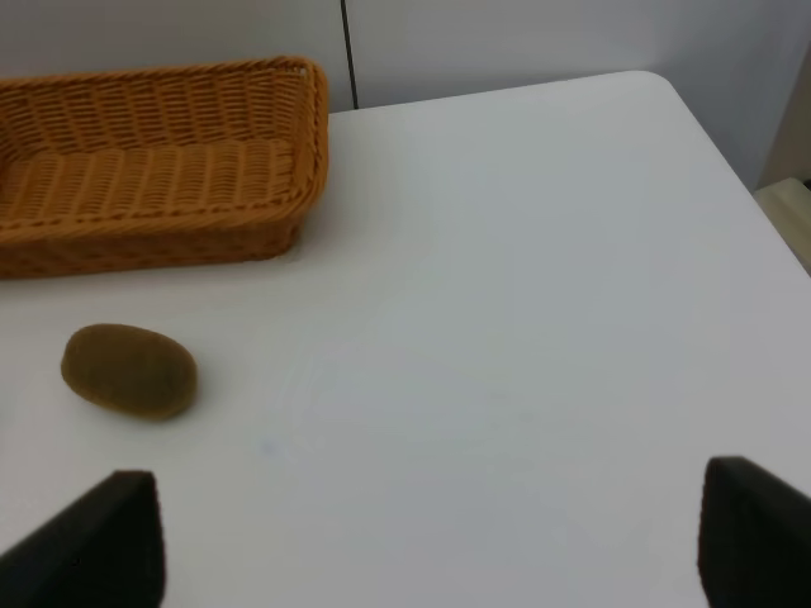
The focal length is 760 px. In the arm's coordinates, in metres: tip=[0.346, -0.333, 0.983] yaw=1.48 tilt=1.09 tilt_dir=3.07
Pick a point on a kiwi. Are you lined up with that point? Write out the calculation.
Kiwi: pixel (128, 370)
Where the gripper would land, going straight down: below the picture
Gap right in the picture: about -0.168 m
Gap up in the picture: about 0.199 m
Picture right, in the arm's axes = (cos(yaw), sin(yaw)) = (cos(1.48), sin(1.48)) = (0.091, 0.996)
Picture up, in the arm's axes = (-sin(yaw), cos(yaw)) = (-0.996, 0.091)
Move = gap right * picture right + gap up * picture up = -0.168 * (0.091, 0.996) + 0.199 * (-0.996, 0.091) = (-0.213, -0.149) m
Target = tip + move = (0.346, -0.333) + (-0.213, -0.149) = (0.133, -0.482) m
Distance to move = sqrt((-0.213)^2 + (-0.149)^2) = 0.260 m
Lined up (within 0.02 m)? 0.260 >= 0.02, so no
